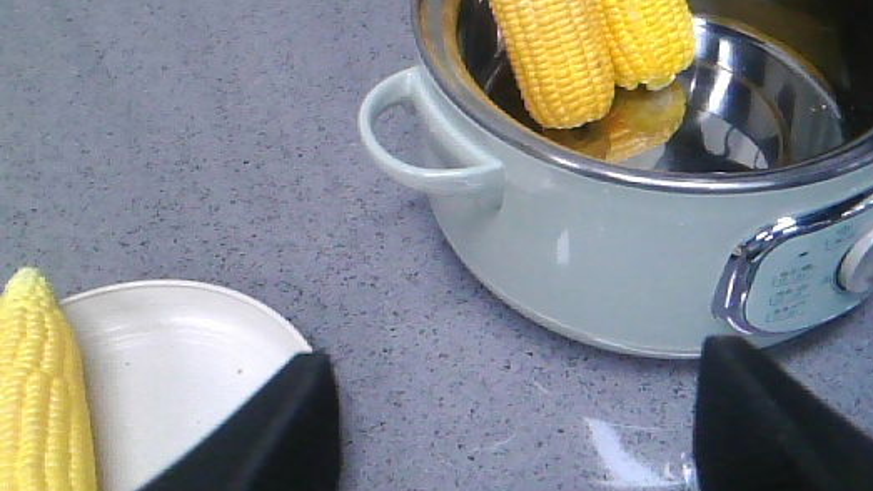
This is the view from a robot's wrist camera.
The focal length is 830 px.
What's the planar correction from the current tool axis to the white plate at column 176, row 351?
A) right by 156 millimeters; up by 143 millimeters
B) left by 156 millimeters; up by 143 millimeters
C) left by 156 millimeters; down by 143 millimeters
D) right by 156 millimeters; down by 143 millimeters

C

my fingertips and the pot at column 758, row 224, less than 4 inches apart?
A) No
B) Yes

A

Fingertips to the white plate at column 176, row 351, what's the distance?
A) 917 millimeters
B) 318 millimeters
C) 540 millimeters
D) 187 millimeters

B

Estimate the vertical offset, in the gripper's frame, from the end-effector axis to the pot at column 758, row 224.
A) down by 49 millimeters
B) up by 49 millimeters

A

